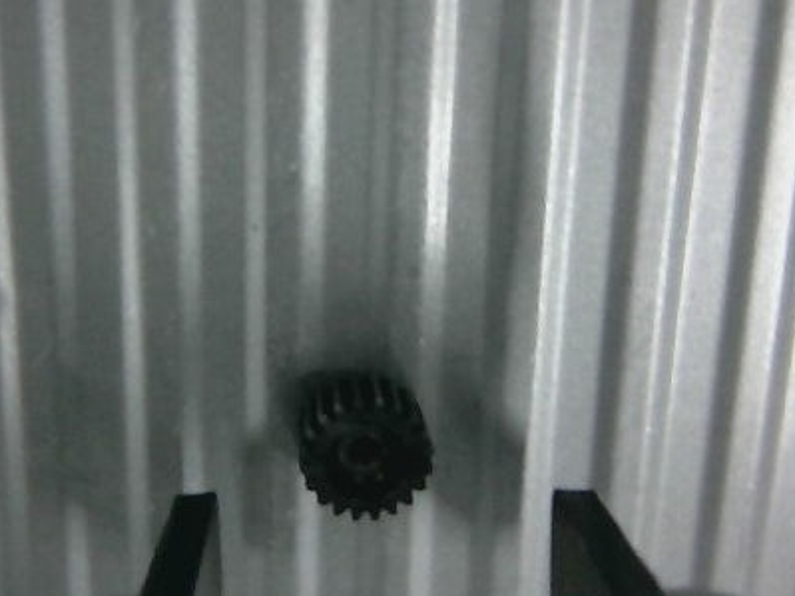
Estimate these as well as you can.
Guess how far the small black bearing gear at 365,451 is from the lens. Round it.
6 inches
